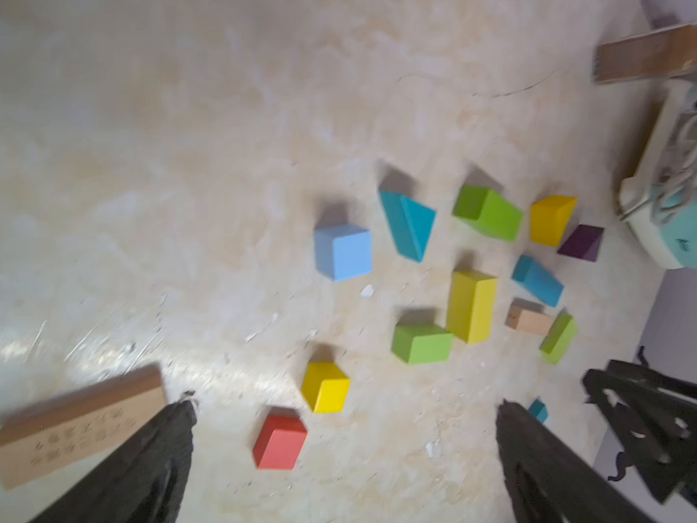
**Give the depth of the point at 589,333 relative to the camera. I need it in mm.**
534 mm from the camera.

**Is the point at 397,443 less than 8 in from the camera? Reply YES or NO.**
NO

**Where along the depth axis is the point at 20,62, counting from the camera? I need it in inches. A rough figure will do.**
Depth: 5 in.

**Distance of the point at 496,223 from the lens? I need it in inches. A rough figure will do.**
12 in from the camera.

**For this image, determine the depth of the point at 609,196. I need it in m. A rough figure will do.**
About 0.47 m.

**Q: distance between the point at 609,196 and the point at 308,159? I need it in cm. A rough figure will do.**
Just about 46 cm.

